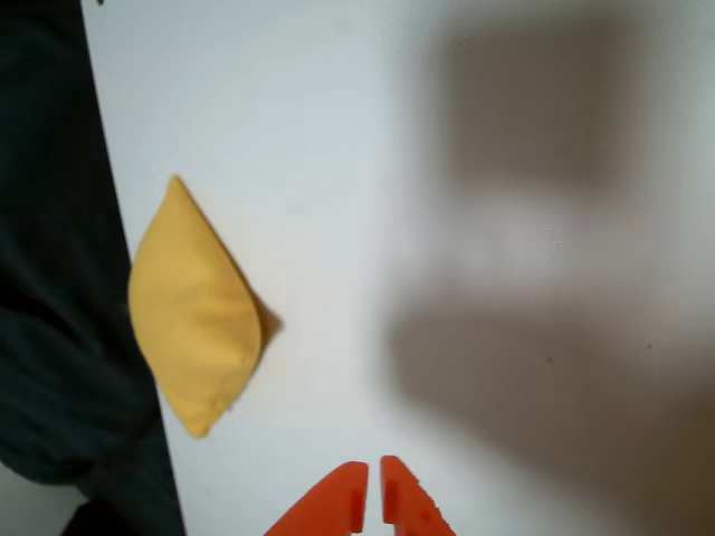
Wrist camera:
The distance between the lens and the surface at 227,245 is 16.3 centimetres.
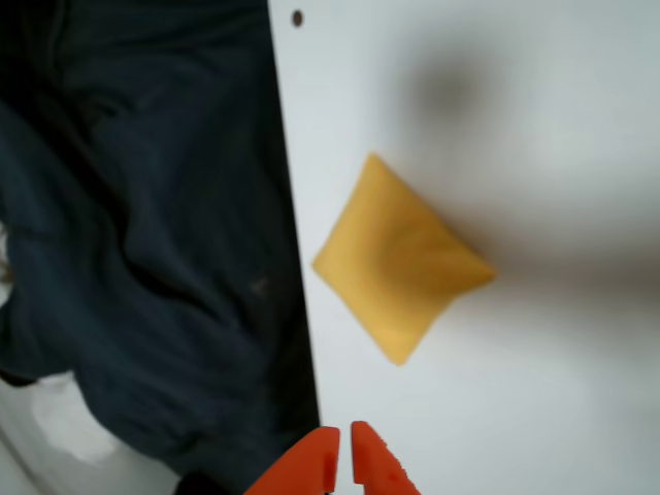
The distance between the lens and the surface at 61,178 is 43.3 centimetres.
